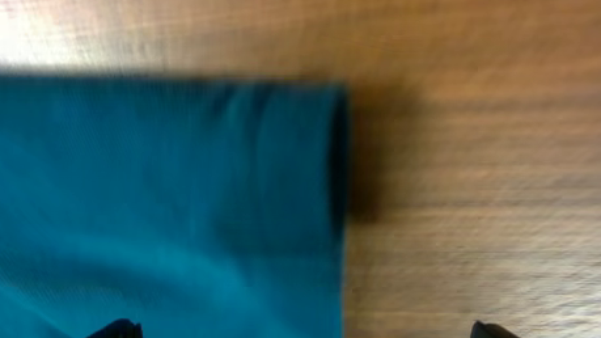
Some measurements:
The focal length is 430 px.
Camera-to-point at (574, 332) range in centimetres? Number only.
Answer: 12.5
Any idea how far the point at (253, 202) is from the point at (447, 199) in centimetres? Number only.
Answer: 5.8
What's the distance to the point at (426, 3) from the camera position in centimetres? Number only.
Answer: 11.2
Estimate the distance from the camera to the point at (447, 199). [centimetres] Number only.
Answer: 12.3
